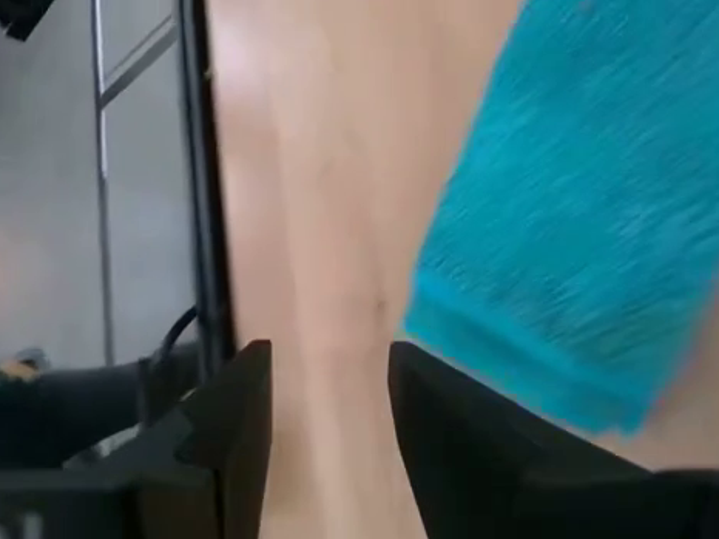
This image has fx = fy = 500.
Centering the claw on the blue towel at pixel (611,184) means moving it 76mm right and 31mm up.
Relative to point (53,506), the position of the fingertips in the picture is higher.
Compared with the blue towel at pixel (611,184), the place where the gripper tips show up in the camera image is lower.
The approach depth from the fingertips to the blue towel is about 42mm.
